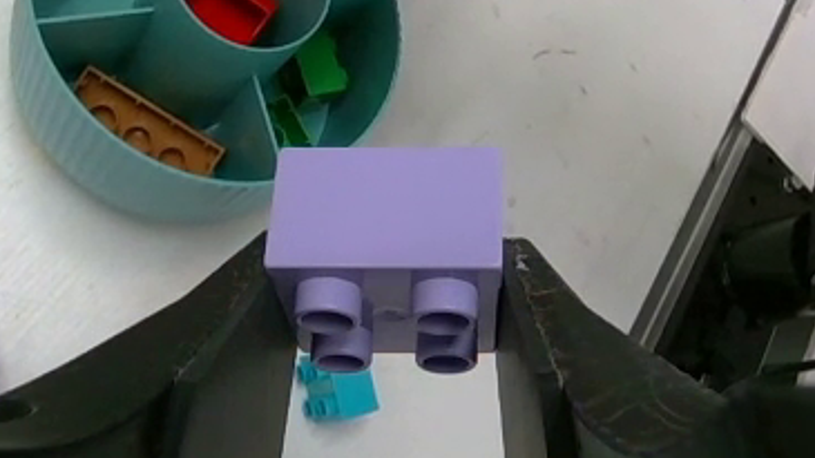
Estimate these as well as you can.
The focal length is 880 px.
Which of the two, the purple brick at (387,235) or the red lego, is further from the camera? The farther one is the red lego.
How broad is the purple brick at (387,235)? (in cm) Roughly is fine. Looks like 3 centimetres.
